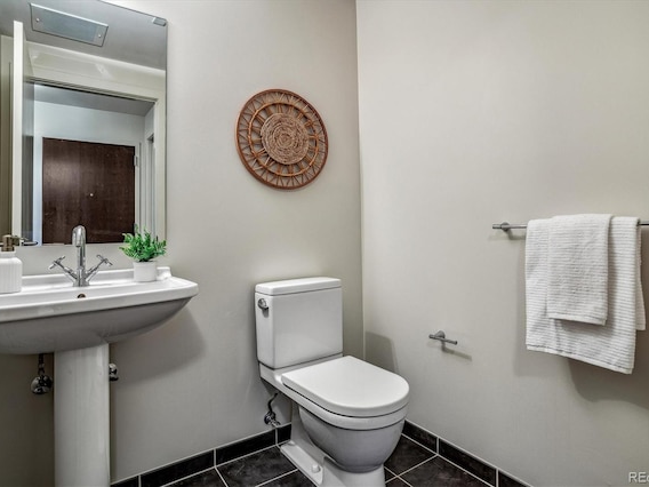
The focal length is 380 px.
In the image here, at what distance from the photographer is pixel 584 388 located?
124 cm

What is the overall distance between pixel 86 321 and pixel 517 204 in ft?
4.91

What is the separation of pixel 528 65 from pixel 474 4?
402mm

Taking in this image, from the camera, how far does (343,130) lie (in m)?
2.13

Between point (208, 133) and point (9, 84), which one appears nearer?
point (9, 84)

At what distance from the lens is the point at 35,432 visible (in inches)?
54.3

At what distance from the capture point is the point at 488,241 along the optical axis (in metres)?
1.52

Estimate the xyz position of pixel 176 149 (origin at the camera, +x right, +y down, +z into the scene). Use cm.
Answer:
(-63, -40, 163)

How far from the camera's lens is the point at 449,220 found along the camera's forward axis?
65.6 inches

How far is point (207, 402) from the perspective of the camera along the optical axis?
5.58 feet

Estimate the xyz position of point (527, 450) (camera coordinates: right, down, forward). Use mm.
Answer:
(766, 783, 1400)

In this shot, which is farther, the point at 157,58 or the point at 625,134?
the point at 157,58

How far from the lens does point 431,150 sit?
68.8 inches

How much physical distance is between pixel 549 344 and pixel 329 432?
806mm

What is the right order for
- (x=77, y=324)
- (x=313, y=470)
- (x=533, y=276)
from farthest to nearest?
(x=313, y=470)
(x=533, y=276)
(x=77, y=324)

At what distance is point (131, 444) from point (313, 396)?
78 centimetres

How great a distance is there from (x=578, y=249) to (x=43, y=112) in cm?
191

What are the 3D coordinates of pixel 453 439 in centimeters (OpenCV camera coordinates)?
(58, 88, 169)

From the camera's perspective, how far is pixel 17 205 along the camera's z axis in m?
1.37

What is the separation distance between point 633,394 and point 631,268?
41cm

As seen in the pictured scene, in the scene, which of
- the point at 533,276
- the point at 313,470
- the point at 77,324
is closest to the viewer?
the point at 77,324

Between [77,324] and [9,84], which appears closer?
[77,324]

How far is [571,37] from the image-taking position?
1.26 metres
